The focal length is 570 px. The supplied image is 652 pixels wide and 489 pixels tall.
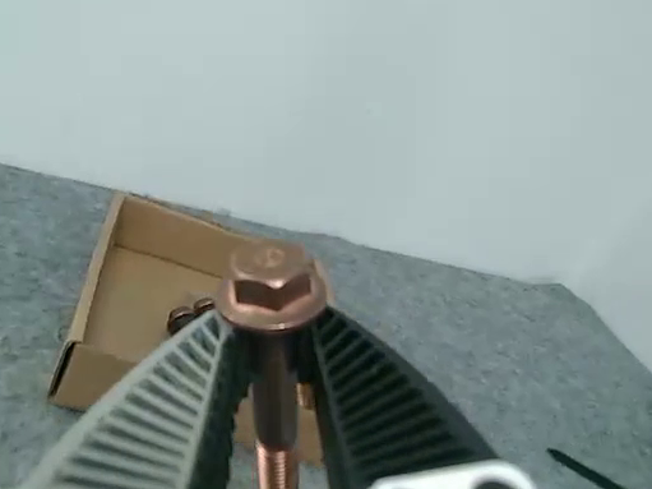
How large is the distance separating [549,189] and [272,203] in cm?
29.9

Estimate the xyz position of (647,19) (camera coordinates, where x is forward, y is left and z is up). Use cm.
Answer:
(51.9, -28.9, 20.2)

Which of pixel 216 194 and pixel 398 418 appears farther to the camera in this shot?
pixel 216 194

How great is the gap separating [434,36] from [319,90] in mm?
102

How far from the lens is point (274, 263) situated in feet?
0.364

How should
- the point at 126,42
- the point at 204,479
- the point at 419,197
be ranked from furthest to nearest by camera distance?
the point at 419,197 > the point at 126,42 > the point at 204,479

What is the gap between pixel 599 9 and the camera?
1.628ft

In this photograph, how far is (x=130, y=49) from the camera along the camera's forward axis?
39.4cm

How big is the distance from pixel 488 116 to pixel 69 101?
0.349 m

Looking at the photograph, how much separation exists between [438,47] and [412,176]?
11.9 cm

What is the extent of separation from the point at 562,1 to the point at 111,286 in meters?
0.418

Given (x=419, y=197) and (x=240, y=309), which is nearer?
(x=240, y=309)

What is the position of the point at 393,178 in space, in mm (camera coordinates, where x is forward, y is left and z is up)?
(531, -63, 61)

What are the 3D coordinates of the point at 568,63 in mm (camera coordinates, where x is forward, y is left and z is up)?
(519, -218, 163)

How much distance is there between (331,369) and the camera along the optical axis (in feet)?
0.331

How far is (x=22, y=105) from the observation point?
394 mm

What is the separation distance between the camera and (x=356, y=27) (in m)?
0.436

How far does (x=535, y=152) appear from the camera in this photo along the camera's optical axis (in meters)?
0.568

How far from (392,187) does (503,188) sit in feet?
0.415

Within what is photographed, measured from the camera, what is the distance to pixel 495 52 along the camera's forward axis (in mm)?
488

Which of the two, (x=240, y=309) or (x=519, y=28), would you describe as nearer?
(x=240, y=309)

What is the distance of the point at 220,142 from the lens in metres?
0.456

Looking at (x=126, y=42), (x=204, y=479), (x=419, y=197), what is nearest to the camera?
(x=204, y=479)
